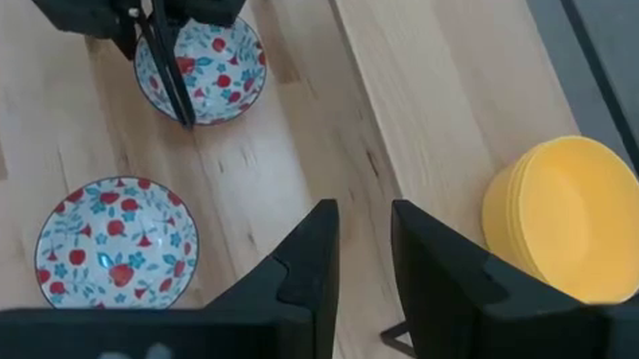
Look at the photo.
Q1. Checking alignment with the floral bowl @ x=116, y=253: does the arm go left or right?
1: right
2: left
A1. 2: left

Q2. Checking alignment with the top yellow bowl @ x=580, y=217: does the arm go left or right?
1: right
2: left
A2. 1: right

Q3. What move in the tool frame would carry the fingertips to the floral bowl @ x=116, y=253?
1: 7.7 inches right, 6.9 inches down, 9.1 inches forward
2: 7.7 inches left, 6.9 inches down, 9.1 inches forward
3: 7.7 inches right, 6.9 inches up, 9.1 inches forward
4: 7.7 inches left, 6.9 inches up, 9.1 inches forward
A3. 2: 7.7 inches left, 6.9 inches down, 9.1 inches forward

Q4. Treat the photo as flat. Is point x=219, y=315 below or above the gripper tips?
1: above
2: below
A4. 2: below

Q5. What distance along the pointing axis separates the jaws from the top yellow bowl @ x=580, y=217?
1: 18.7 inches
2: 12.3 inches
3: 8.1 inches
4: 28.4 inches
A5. 3: 8.1 inches

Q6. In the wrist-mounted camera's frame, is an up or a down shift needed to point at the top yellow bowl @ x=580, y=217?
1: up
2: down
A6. 2: down

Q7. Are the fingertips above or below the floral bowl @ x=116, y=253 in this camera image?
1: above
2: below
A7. 1: above

